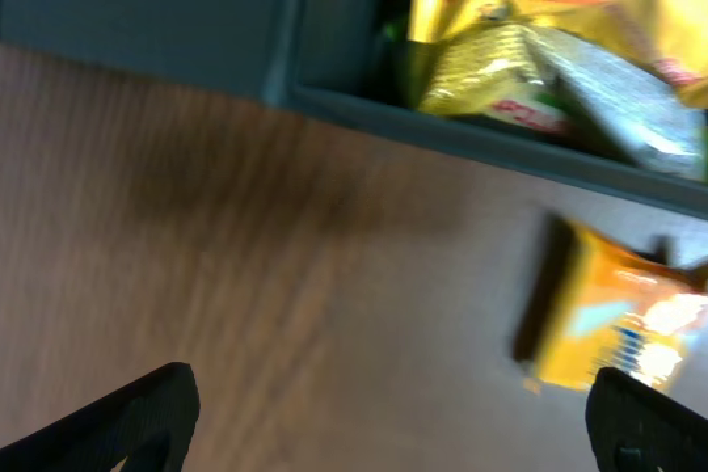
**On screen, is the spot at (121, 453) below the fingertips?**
yes

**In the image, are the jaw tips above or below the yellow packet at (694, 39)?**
below

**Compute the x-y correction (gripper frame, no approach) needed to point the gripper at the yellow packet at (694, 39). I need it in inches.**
right: 3.7 in / up: 2.7 in

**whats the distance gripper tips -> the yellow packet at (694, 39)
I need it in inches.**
approx. 5.4 in

